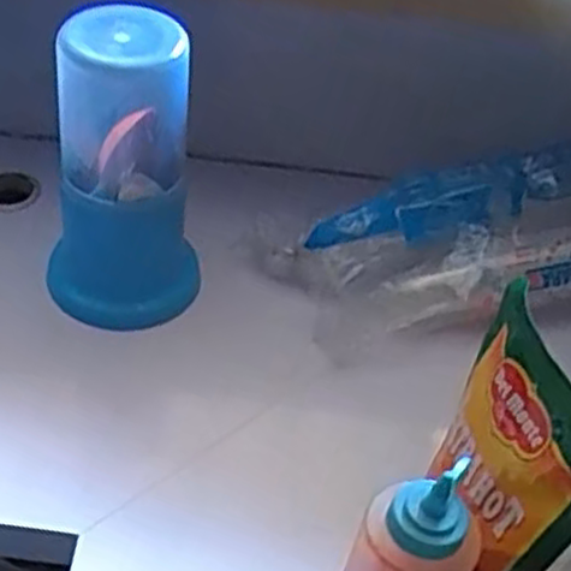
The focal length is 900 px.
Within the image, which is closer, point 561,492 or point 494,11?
point 561,492

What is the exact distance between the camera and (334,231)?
2.923 feet

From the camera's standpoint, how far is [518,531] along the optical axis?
1.827 feet

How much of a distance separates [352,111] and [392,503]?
68.1cm

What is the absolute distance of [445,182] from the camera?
0.92 meters

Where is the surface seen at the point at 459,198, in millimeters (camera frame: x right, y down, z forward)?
(171, -84, 915)

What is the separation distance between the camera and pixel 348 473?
2.784ft

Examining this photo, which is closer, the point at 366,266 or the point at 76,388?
the point at 366,266

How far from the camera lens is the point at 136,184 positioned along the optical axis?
0.75m

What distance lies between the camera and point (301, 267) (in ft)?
2.93

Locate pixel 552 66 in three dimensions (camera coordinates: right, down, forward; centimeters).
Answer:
(23.5, -19.3, 84.0)

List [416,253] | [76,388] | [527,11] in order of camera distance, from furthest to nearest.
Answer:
[76,388] > [416,253] > [527,11]

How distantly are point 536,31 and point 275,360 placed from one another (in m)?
0.37

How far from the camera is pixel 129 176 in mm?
748

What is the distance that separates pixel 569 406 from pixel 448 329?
35.1 centimetres

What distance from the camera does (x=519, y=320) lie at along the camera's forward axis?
56.5cm

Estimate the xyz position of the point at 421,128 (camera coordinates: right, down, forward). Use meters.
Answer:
(0.151, -0.176, 1.047)

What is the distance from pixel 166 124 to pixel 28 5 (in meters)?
0.17

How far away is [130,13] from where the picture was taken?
0.71 meters

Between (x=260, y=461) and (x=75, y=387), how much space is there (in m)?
0.24

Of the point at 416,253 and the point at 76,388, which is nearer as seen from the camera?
the point at 416,253

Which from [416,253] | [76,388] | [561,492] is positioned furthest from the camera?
[76,388]

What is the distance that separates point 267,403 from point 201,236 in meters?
0.20
